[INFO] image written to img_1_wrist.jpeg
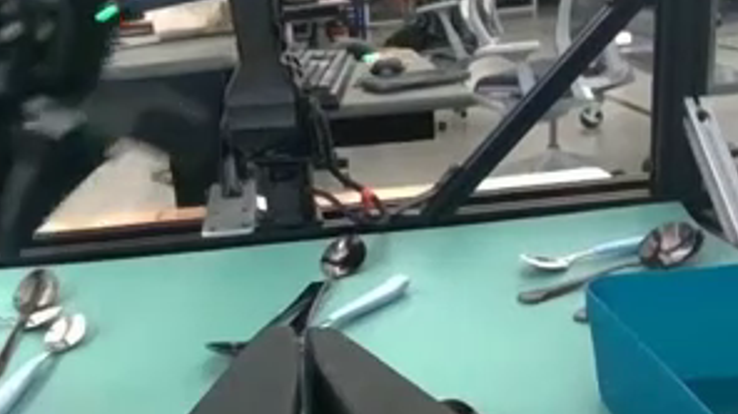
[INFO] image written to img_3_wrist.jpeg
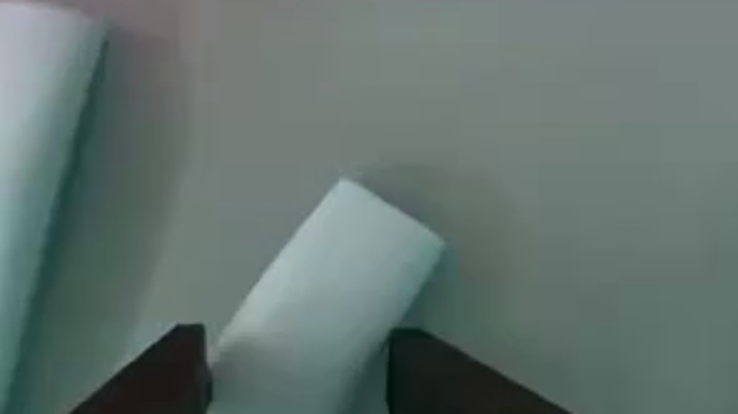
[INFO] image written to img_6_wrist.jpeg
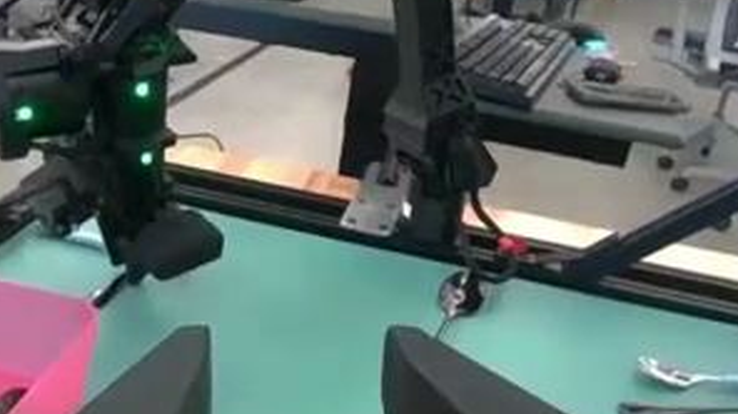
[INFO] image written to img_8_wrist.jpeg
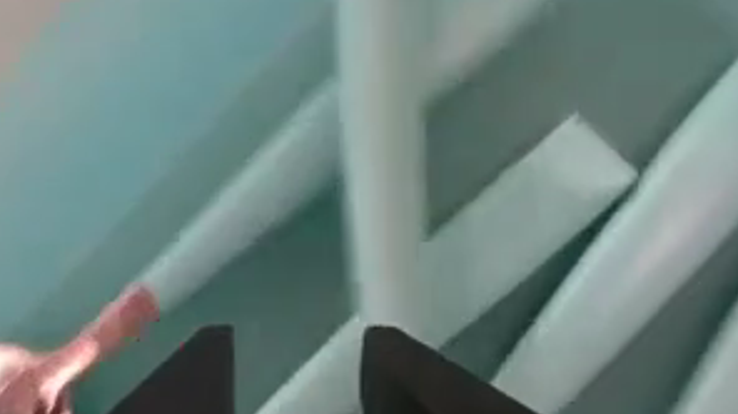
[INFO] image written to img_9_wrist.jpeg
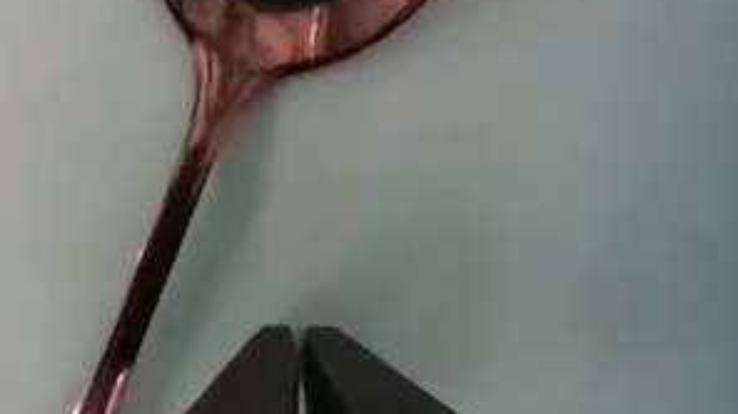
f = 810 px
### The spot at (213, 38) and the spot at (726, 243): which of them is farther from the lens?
spot at (726, 243)

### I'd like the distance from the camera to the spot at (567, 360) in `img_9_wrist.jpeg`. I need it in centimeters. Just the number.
12.1

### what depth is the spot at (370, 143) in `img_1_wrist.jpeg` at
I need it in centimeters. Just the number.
118.3

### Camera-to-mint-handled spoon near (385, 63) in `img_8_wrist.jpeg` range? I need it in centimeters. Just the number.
17.5

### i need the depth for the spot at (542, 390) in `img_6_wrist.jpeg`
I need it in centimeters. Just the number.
64.0

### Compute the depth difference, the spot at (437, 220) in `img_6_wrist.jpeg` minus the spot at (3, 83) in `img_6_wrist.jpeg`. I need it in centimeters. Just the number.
30.5

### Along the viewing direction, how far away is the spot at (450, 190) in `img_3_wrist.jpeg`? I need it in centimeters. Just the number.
11.9

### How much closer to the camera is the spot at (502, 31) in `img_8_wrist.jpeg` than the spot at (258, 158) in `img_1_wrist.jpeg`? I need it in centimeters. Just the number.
59.3

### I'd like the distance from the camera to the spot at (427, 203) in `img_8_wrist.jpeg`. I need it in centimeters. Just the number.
18.0

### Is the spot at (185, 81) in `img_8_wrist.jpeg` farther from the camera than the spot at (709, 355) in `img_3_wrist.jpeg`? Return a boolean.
True

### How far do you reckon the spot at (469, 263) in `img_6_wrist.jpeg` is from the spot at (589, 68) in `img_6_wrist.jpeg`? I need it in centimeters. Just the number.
70.9

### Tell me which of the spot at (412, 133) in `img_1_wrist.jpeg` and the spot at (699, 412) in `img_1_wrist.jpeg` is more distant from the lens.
spot at (412, 133) in `img_1_wrist.jpeg`

